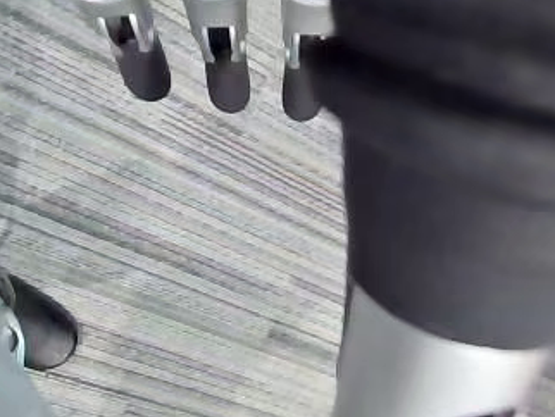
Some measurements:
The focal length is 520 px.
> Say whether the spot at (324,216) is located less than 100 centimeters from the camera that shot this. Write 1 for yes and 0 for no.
1
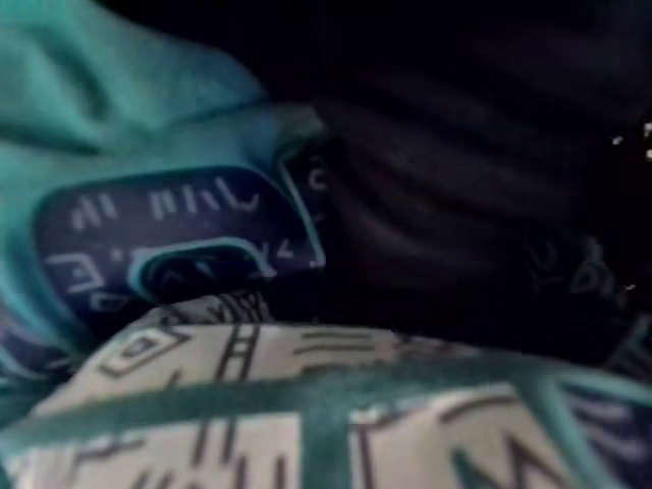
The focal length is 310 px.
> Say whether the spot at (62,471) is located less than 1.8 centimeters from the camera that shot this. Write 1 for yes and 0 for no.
0
